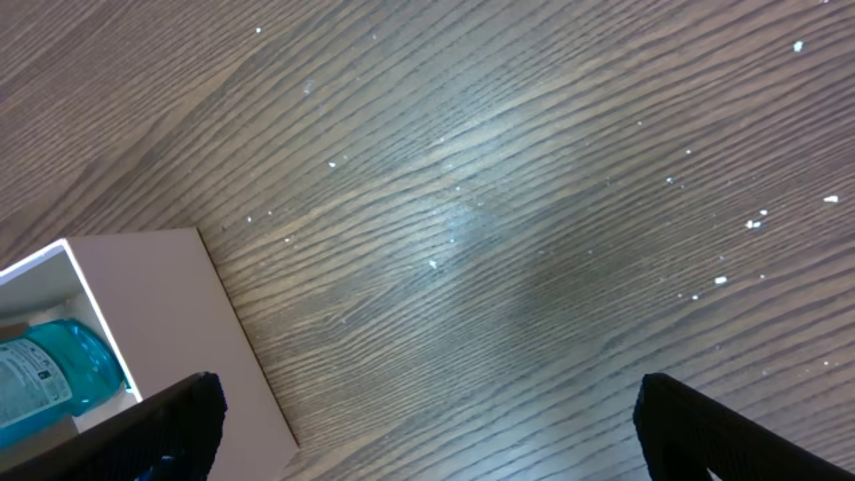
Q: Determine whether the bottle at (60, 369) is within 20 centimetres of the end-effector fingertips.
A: no
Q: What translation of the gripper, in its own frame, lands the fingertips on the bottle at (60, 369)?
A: left: 26.4 centimetres, then down: 14.4 centimetres, then forward: 17.0 centimetres
